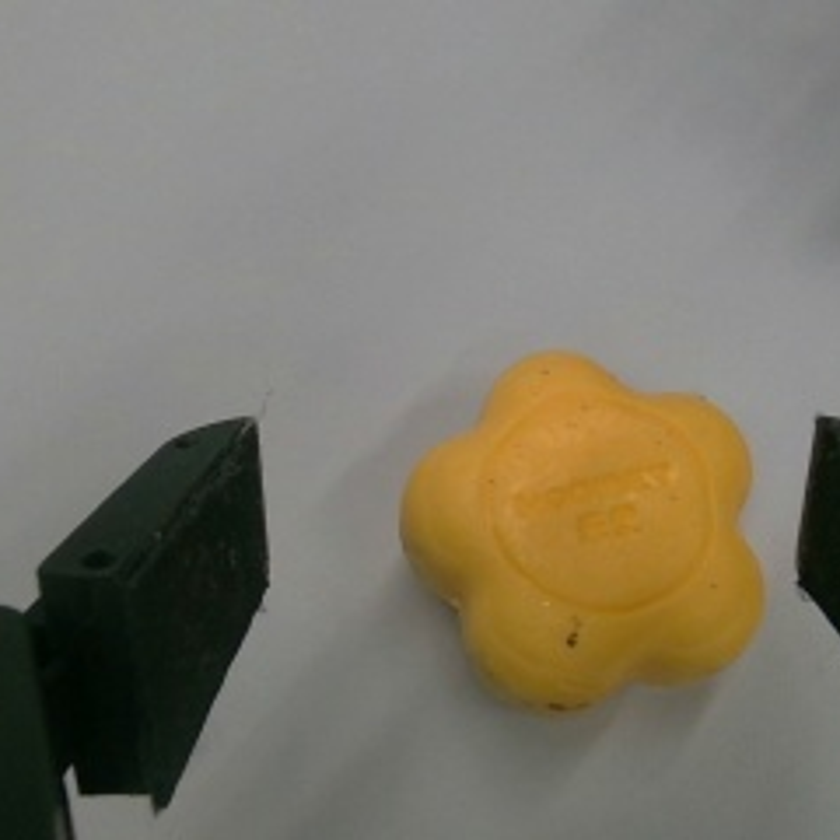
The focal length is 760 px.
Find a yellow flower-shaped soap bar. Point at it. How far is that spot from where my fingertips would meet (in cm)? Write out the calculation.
Where the fingertips would meet: at (520, 463), depth ~ 11.2 cm
Yellow flower-shaped soap bar: at (572, 537), depth ~ 12.1 cm
Forward = object depth - fingertip depth = 12.1 - 11.2 = 0.9 cm
Right of the fingertips ~ 0.9 cm
Down from the fingertips ~ 1.2 cm
Total distance = sqrt(forward**2 + right**2 + down**2) = sqrt(0.9**2 + 0.9**2 + 1.2**2) = 1.7 cm
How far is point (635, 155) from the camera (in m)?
0.20
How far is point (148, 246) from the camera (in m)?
0.19
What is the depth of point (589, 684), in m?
0.12
